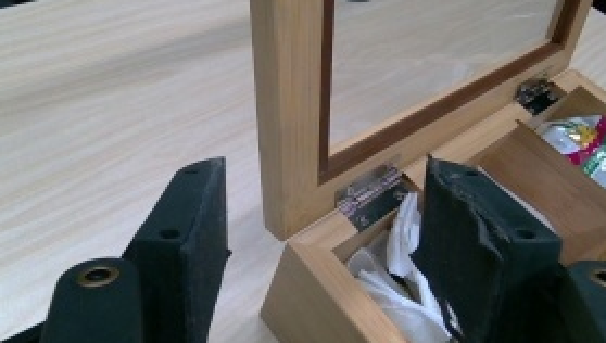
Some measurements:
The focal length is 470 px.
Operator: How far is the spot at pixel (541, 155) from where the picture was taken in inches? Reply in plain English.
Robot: Looks like 9.6 inches.
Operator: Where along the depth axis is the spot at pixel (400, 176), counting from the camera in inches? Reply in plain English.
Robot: The camera is 8.2 inches from the spot at pixel (400, 176).
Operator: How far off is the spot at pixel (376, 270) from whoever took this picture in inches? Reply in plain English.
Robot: About 7.7 inches from the camera.
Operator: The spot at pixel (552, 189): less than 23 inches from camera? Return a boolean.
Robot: true
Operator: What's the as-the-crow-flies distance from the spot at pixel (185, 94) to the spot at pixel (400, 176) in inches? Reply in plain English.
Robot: Roughly 6.7 inches.
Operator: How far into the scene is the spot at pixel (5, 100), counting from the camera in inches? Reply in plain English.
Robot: Maybe 11.1 inches.
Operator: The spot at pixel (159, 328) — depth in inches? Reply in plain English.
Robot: I'd say 3.0 inches.
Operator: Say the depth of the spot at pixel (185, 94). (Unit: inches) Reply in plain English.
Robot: 12.5 inches.
